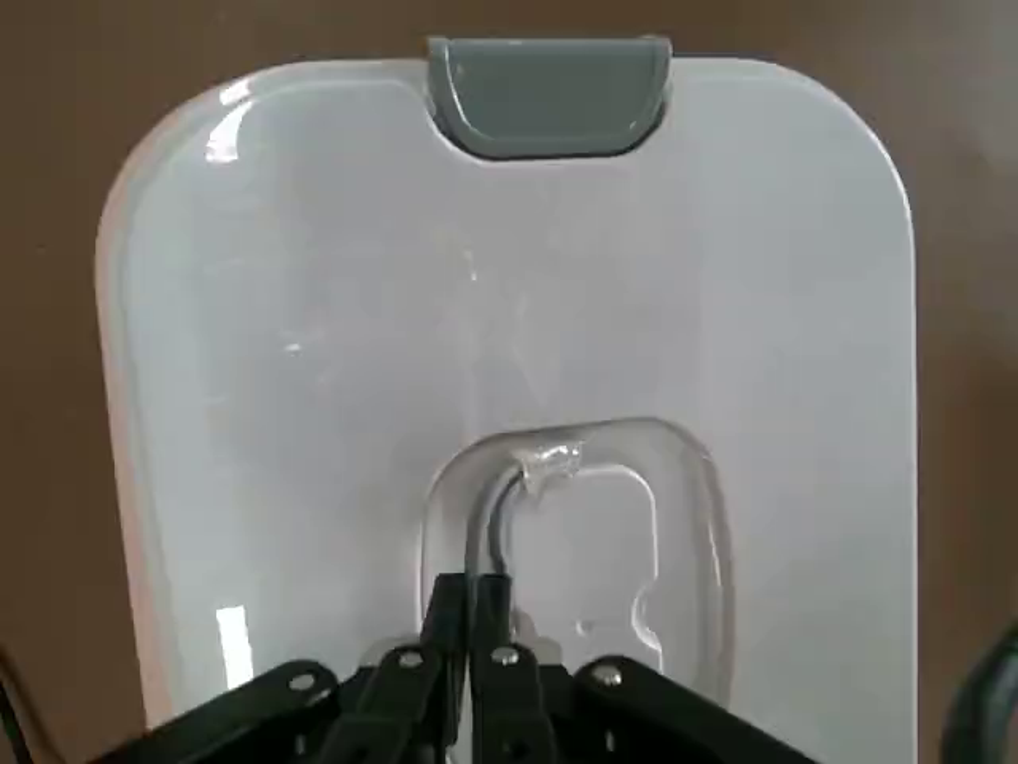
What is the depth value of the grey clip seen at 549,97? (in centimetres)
Somewhere near 16.4 cm.
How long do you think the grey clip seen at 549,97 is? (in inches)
My estimate is 2.5 in.
